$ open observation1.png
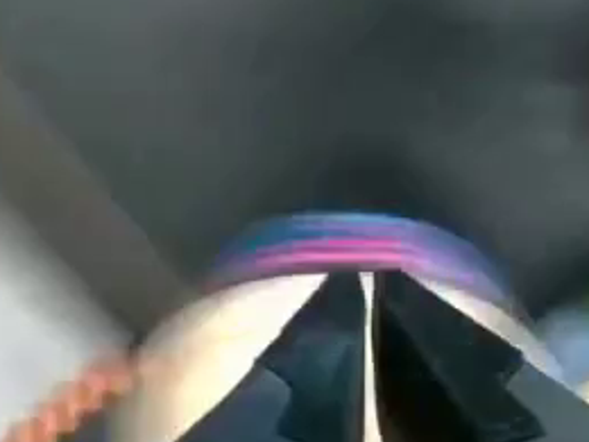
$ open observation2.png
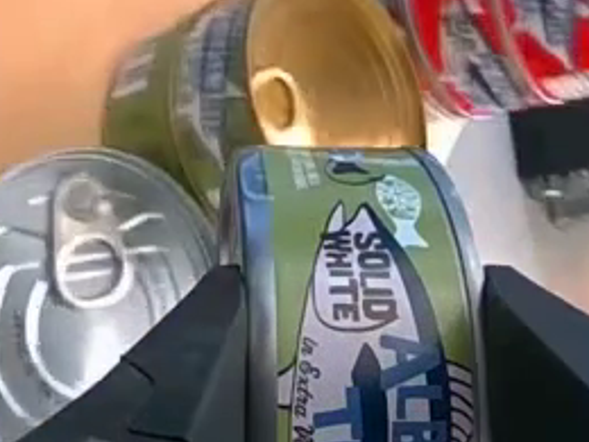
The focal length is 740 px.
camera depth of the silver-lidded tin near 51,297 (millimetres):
170
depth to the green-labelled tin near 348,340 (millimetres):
93
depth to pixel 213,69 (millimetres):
196
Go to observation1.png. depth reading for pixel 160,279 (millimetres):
205
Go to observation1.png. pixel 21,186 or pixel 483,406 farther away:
pixel 21,186
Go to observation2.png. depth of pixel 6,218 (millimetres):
165
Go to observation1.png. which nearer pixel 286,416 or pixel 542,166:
pixel 286,416
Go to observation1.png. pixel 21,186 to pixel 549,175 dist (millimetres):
138
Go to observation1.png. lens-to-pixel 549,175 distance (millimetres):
181
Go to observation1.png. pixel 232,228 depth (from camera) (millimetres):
196
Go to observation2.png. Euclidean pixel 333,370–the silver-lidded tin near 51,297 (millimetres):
99
